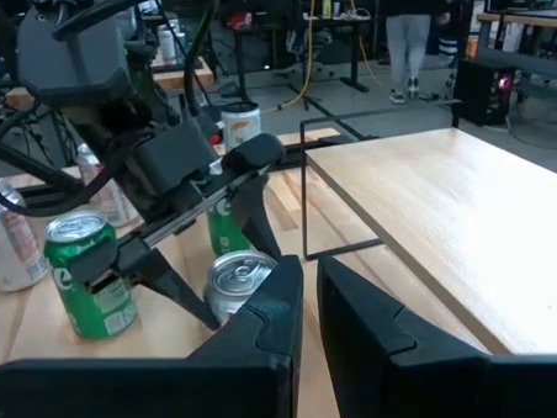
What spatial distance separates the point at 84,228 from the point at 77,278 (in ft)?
0.411

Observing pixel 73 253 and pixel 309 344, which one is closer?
pixel 73 253

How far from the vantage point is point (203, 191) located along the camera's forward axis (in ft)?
1.023

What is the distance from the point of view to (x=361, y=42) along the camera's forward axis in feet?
15.915

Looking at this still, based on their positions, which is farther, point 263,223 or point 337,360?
point 263,223

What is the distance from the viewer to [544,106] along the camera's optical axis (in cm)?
372.6

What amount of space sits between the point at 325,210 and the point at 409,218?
31.7cm

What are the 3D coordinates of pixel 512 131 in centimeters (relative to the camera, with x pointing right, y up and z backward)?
(188.8, 62.8, -321.2)

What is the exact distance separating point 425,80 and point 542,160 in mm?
1965

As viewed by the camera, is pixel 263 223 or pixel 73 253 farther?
pixel 73 253

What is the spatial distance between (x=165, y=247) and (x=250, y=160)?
0.957 feet

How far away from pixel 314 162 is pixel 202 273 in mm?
200

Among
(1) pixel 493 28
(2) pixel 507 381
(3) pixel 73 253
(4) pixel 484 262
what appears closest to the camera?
(2) pixel 507 381

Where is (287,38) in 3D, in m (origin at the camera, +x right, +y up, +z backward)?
(0.107, 1.992, -4.695)

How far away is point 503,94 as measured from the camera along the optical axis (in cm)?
322.7

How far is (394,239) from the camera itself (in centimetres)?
29.0

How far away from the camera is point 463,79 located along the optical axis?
3.399 metres

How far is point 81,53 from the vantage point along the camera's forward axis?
231 millimetres

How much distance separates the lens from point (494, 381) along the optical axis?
0.035m

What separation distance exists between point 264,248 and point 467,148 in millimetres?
261

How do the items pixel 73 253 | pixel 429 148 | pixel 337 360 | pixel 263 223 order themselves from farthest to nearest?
1. pixel 429 148
2. pixel 73 253
3. pixel 263 223
4. pixel 337 360

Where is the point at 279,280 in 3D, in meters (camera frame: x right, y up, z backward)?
(0.000, -0.016, -0.088)

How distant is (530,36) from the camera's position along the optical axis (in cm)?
340.4
